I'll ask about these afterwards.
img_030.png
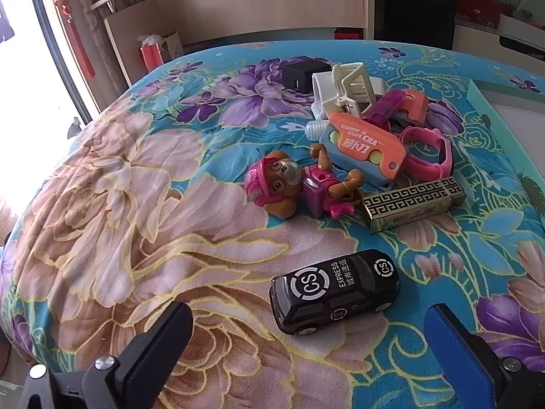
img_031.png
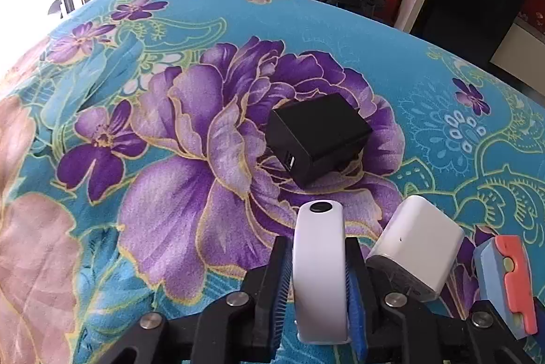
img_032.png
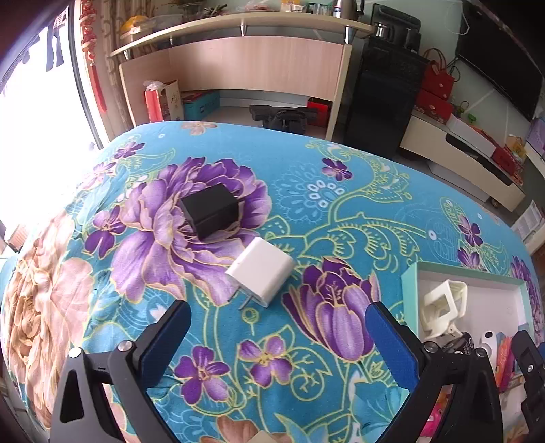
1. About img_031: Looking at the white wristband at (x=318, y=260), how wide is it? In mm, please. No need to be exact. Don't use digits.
Nineteen millimetres
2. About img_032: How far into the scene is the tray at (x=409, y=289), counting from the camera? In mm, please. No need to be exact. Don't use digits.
One hundred sixty millimetres
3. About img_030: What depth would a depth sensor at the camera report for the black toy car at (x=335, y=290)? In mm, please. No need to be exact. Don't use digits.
One hundred thirty millimetres
